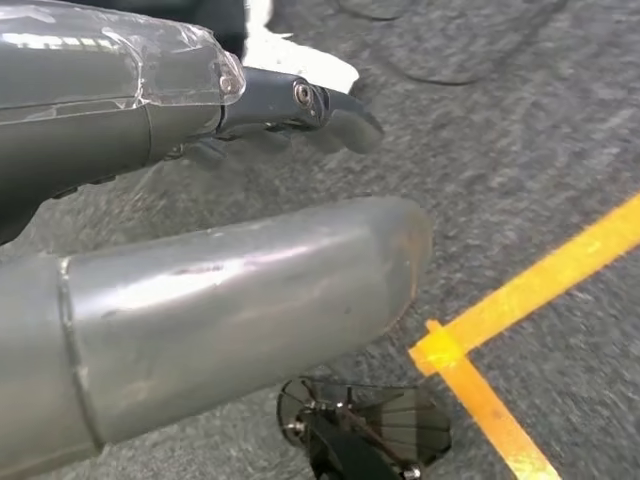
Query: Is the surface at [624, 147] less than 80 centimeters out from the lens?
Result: yes
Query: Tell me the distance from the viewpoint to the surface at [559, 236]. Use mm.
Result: ~504 millimeters
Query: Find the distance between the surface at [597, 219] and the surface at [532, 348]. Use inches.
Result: ~6.2 inches
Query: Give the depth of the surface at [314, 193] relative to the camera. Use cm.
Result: ~61.2 centimeters
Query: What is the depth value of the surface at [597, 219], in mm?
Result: ~492 millimeters
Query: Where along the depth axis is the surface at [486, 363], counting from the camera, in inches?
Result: ~20.5 inches
